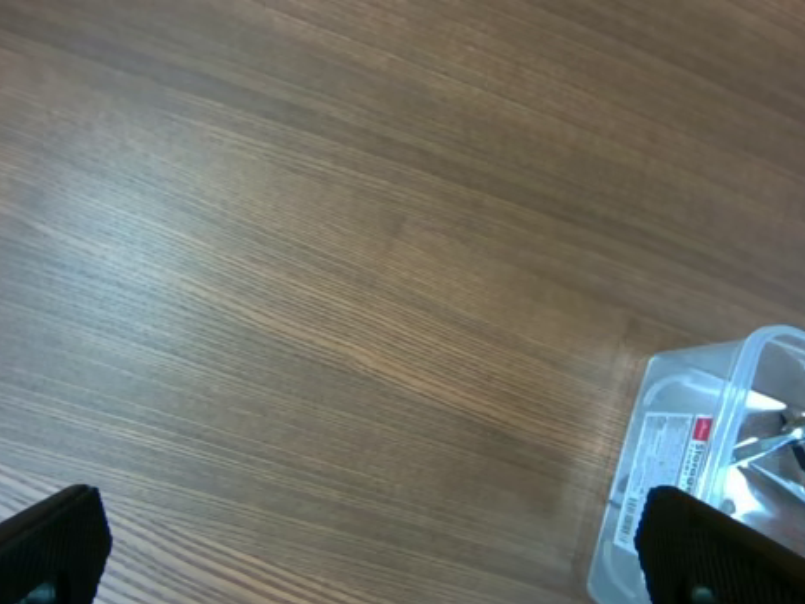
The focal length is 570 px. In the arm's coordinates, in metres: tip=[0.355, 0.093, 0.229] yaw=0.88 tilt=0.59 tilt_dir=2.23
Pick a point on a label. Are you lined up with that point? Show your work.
Label: pixel (675, 434)
Where the gripper would land: (317, 418)
Gap right in the image ≈ 0.193 m
Gap up in the image ≈ -0.005 m
Image right, in the arm's axes = (cos(yaw), sin(yaw)) = (cos(0.88), sin(0.88)) = (0.637, 0.771)
Image up, in the arm's axes = (-sin(yaw), cos(yaw)) = (-0.771, 0.637)
Move = gap right * image right + gap up * image up = 0.193 * (0.637, 0.771) + (-0.005) * (-0.771, 0.637) = (0.127, 0.146) m
Goal = tip + move = (0.355, 0.093) + (0.127, 0.146) = (0.482, 0.239) m
Length of the move = sqrt(0.127^2 + 0.146^2) = 0.194 m
Lined up (within 0.02 m)? 0.194 >= 0.02, so no
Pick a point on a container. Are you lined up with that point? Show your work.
Container: pixel (717, 389)
Where the gripper would land: (317, 418)
Gap right in the image ≈ 0.199 m
Gap up in the image ≈ 0.019 m
Image right, in the arm's axes = (cos(yaw), sin(yaw)) = (cos(0.88), sin(0.88)) = (0.637, 0.771)
Image up, in the arm's axes = (-sin(yaw), cos(yaw)) = (-0.771, 0.637)
Move = gap right * image right + gap up * image up = 0.199 * (0.637, 0.771) + 0.019 * (-0.771, 0.637) = (0.112, 0.166) m
Goal = tip + move = (0.355, 0.093) + (0.112, 0.166) = (0.467, 0.259) m
Length of the move = sqrt(0.112^2 + 0.166^2) = 0.200 m
Lined up (within 0.02 m)? 0.200 >= 0.02, so no
